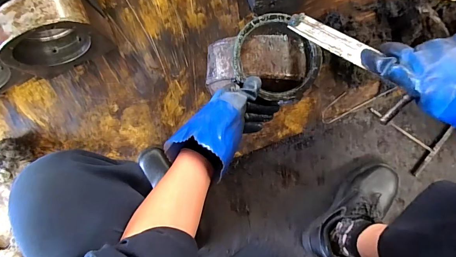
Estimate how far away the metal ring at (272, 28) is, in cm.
53.9
